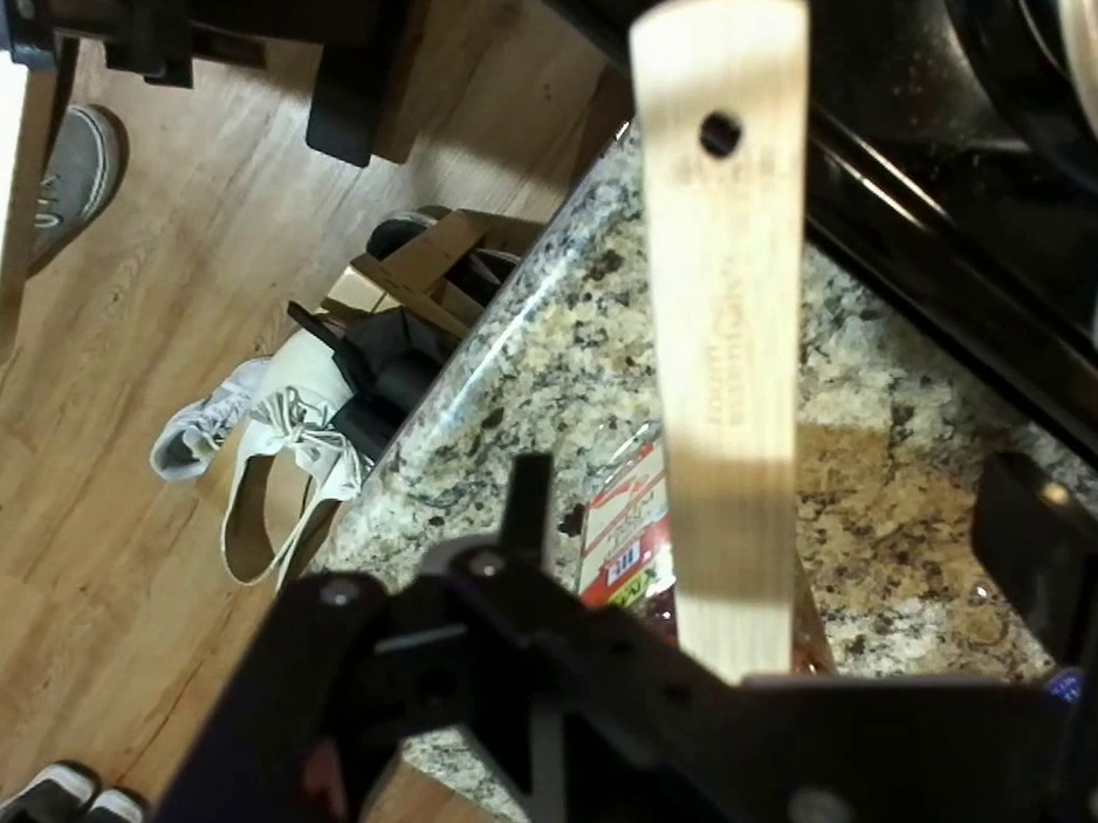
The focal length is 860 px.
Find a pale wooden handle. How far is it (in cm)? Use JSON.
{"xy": [720, 39], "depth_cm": 12.5}
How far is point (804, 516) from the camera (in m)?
0.32
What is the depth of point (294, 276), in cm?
116.3
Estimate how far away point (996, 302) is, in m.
0.23
